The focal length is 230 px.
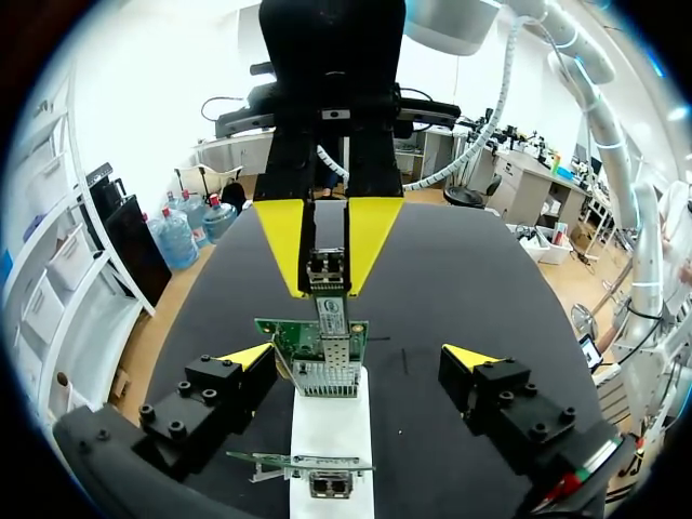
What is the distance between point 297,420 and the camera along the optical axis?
18.4 centimetres

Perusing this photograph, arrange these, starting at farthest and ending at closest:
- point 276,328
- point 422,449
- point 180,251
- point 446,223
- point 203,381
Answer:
point 180,251
point 446,223
point 422,449
point 276,328
point 203,381

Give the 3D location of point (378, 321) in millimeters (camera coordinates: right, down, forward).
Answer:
(30, 77, 298)

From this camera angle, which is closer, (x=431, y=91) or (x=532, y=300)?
(x=532, y=300)

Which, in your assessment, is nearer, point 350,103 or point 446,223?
point 350,103

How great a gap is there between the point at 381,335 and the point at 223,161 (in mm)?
3258

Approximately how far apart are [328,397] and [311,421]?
3.1 centimetres

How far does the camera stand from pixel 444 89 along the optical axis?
198.4 centimetres

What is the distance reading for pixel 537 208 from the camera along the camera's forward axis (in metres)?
1.489

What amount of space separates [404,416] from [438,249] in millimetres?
310

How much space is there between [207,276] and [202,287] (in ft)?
0.088

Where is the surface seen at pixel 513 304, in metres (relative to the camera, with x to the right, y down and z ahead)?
(0.267, 0.068, 0.318)

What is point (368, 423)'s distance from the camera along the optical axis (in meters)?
0.190

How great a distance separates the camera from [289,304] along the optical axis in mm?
314

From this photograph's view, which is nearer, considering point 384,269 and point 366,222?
point 366,222

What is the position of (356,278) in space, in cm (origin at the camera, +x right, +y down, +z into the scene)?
(0.0, 0.6, 9.3)

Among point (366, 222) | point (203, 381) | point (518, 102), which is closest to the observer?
point (203, 381)

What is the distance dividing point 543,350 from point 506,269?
0.604ft

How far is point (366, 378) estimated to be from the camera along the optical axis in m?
0.233

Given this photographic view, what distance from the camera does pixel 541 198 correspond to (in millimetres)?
1420

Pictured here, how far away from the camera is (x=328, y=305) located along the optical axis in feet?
0.341

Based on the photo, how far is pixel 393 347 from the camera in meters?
0.269

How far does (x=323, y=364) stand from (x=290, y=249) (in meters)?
0.097
